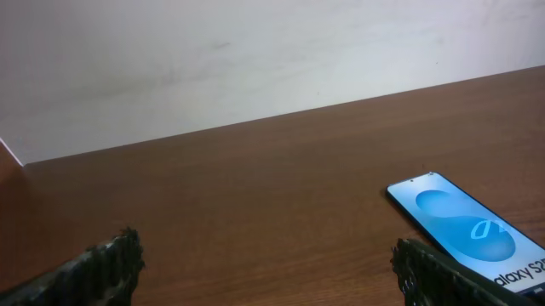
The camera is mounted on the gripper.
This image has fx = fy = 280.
gap fingertips the phone	11 in.
